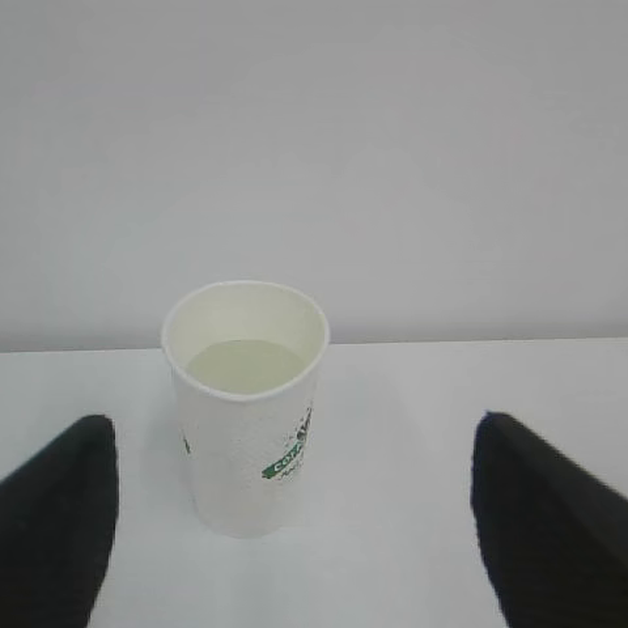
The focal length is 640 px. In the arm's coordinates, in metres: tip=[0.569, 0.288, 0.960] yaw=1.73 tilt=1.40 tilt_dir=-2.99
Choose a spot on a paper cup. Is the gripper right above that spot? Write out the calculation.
Paper cup: at (244, 438)
Where the gripper would land: below the image
Gap right in the image ≈ -0.012 m
Gap up in the image ≈ 0.125 m
Image right, in the arm's axes = (cos(yaw), sin(yaw)) = (cos(1.73), sin(1.73)) = (-0.159, 0.987)
Image up, in the arm's axes = (-sin(yaw), cos(yaw)) = (-0.987, -0.159)
Move = gap right · image right + gap up · image up = -0.012 · (-0.159, 0.987) + 0.125 · (-0.987, -0.159) = (-0.121, -0.032) m
Target = tip + move = (0.569, 0.288) + (-0.121, -0.032) = (0.448, 0.256) m
Length of the move = √((-0.121)² + (-0.032)²) = 0.125 m
Lined up (within 0.02 m)? 0.125 ≥ 0.02, so no
